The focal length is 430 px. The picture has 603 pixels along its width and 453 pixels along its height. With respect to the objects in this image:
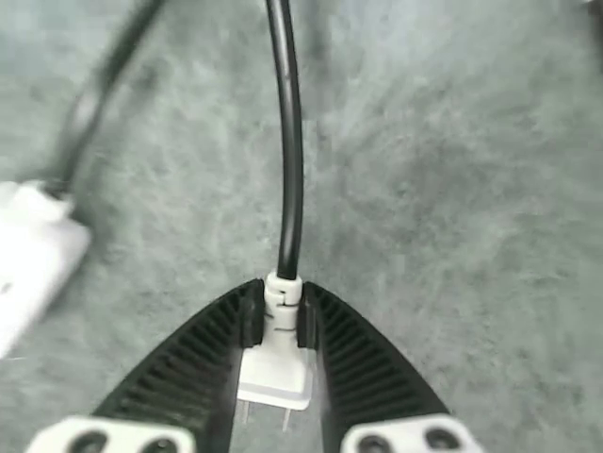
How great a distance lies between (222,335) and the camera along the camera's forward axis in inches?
4.07

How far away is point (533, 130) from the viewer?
0.454 ft

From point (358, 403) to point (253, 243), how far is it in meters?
0.075

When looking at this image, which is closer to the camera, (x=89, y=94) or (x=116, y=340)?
(x=89, y=94)

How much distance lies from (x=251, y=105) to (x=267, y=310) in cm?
6.3

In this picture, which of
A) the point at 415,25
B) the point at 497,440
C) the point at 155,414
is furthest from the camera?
the point at 497,440

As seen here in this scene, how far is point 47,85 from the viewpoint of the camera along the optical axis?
12.8cm

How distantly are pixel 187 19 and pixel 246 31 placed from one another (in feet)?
0.056

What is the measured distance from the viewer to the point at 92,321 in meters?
0.152

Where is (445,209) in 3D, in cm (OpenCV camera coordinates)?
(5.1, -0.4, 14.7)

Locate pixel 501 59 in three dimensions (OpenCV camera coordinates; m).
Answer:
(0.063, -0.050, 0.131)

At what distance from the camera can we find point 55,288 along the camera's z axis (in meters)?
0.141

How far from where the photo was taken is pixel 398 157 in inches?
5.52

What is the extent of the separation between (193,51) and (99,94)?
31 millimetres

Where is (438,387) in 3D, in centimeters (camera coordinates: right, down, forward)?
(5.6, 6.6, 17.1)

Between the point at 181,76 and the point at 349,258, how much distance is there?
8.1cm

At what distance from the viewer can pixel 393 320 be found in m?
0.160

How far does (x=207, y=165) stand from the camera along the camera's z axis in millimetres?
139

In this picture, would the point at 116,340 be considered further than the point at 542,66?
Yes

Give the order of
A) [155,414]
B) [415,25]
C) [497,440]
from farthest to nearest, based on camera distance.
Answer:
[497,440] > [415,25] > [155,414]

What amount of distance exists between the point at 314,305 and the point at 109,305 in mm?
78

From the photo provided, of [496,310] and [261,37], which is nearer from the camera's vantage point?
[261,37]

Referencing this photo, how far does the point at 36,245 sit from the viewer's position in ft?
0.429
